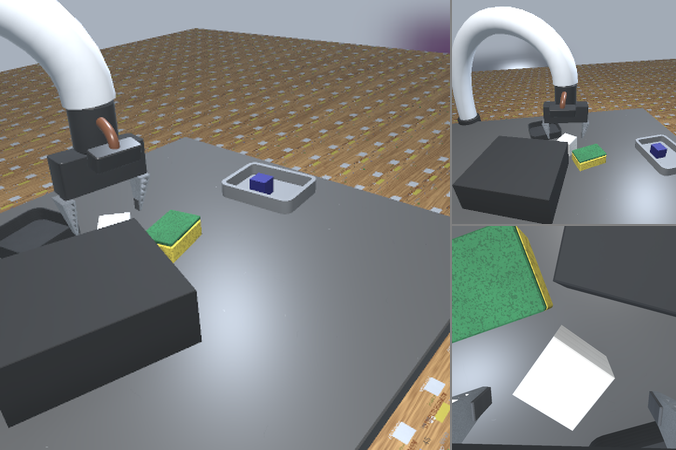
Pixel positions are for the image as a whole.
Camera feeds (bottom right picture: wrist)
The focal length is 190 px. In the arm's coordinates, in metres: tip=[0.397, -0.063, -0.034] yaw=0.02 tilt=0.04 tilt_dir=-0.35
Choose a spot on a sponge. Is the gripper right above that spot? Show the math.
Sponge: pixel (488, 282)
Going straight down, the gripper lands at: (573, 369)
Offset right in the image ~ -0.051 m
Offset up in the image ~ 0.069 m
Image right, in the arm's axes = (cos(yaw), sin(yaw)) = (cos(0.02), sin(0.02)) = (1.000, 0.020)
Image up, in the arm's axes = (-sin(yaw), cos(yaw)) = (-0.020, 1.000)
Move = offset right * image right + offset up * image up = -0.051 * (1.000, 0.020) + 0.069 * (-0.020, 1.000) = (-0.052, 0.068) m
Target = tip + move = (0.397, -0.063) + (-0.052, 0.068) = (0.345, 0.005) m
Length of the move = sqrt((-0.052)**2 + 0.068**2) = 0.086 m
Lined up (within 0.02 m)? 0.086 >= 0.02, so no
